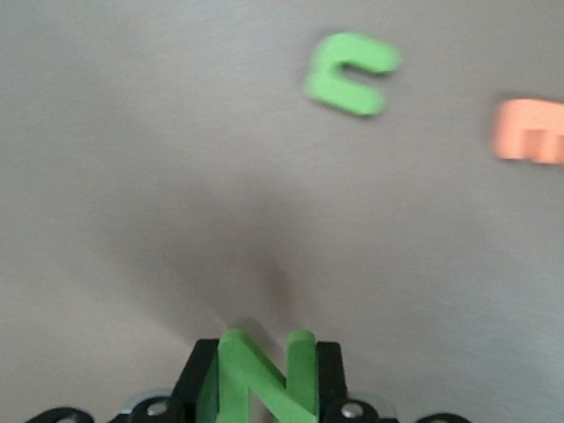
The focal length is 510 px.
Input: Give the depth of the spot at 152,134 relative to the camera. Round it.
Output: 18 cm
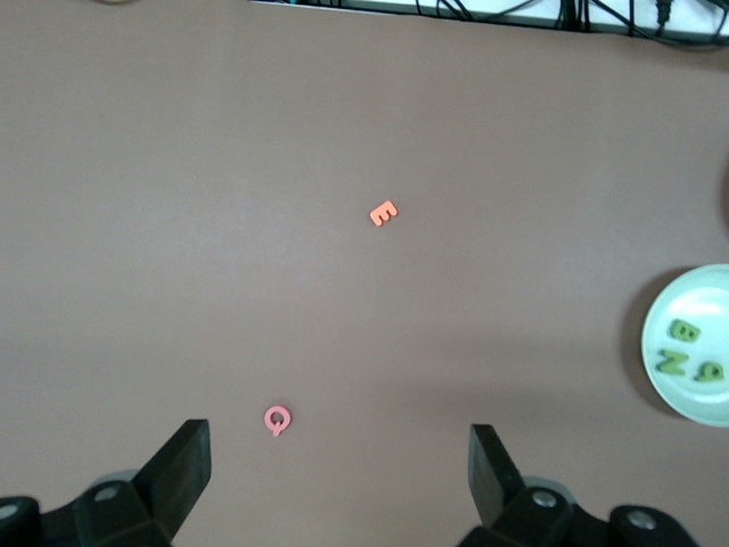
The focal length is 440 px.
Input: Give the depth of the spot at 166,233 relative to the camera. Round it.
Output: 58 cm
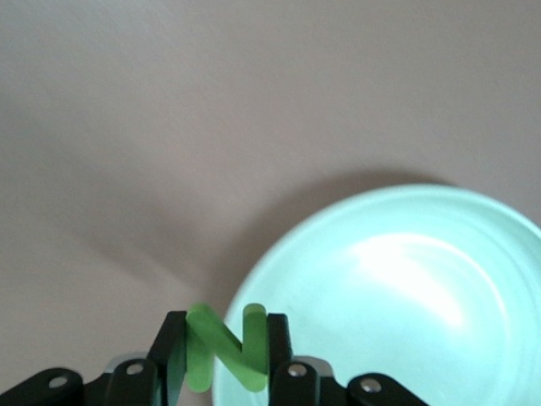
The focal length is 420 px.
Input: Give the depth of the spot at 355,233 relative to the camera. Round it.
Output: 22 cm
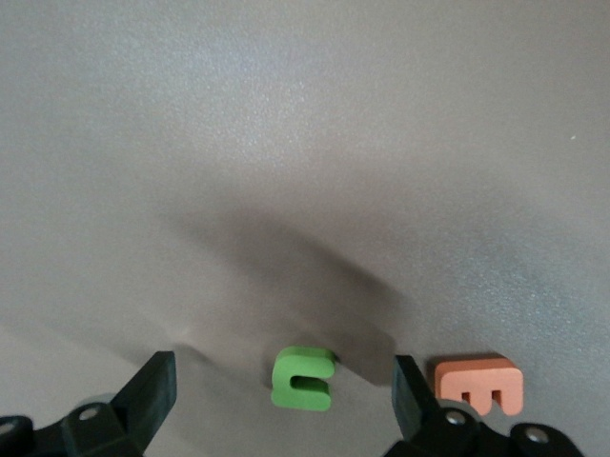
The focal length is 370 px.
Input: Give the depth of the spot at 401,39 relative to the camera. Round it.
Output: 13 cm
